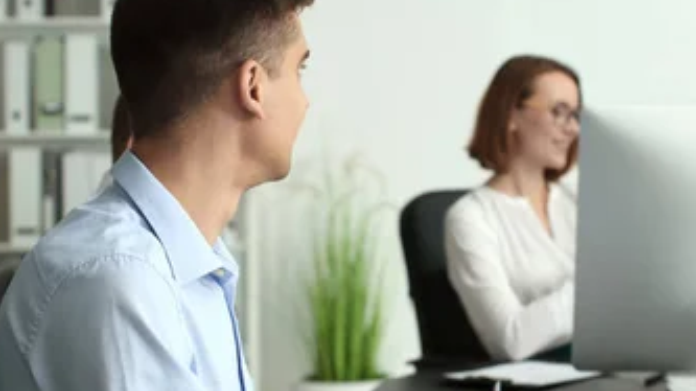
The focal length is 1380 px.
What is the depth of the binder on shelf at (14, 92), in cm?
457.4
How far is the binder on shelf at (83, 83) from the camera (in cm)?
456.6
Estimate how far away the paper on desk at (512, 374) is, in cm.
252.0
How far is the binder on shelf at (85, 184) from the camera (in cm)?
456.2
